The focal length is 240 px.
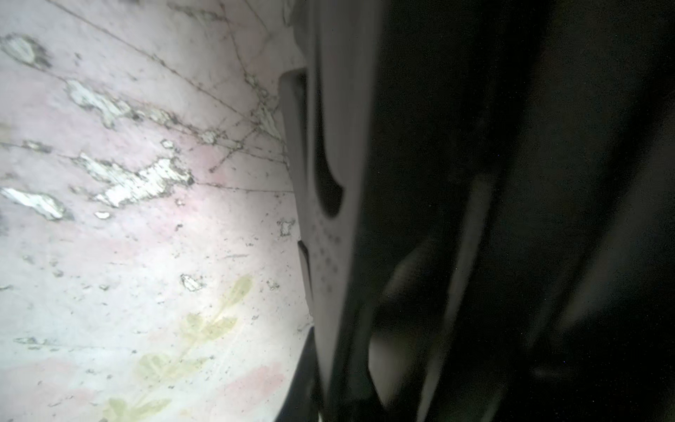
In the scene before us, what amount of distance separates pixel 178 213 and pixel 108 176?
0.097 feet

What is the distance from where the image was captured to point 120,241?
0.110 meters

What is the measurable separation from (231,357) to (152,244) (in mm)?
106

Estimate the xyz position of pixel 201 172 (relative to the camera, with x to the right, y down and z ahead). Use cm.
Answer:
(-6.5, -1.5, 11.7)

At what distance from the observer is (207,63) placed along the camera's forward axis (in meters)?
0.102

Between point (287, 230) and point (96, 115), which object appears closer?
point (96, 115)

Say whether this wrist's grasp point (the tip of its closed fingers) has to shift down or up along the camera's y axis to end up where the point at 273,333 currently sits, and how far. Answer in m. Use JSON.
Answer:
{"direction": "down", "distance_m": 0.045}

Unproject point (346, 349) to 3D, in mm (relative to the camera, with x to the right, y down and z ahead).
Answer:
(3, 35, 62)

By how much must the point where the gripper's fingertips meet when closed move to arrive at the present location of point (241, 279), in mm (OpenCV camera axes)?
(-60, -6, 58)

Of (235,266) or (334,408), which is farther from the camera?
(235,266)

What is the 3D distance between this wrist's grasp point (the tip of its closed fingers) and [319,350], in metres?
0.025

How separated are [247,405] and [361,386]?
0.204m

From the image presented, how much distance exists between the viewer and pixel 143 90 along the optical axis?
0.310 feet

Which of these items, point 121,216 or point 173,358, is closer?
point 121,216

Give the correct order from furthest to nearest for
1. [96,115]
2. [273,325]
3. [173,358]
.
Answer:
1. [273,325]
2. [173,358]
3. [96,115]

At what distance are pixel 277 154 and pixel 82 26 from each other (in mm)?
81

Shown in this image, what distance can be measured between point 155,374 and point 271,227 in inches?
4.42

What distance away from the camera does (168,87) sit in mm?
98

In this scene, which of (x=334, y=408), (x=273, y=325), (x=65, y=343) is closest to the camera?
(x=334, y=408)

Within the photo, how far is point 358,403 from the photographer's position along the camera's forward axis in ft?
0.201

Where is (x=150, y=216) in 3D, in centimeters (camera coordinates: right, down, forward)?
(-8.7, 0.4, 11.3)

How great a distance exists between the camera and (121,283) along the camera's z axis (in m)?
0.118

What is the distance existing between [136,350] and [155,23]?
15.7 cm

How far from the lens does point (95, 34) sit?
83 mm

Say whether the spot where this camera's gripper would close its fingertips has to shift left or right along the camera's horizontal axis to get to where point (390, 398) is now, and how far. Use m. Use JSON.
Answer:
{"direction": "right", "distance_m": 0.022}

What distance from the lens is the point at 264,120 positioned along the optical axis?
0.123 metres

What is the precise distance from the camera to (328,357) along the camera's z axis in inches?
2.57
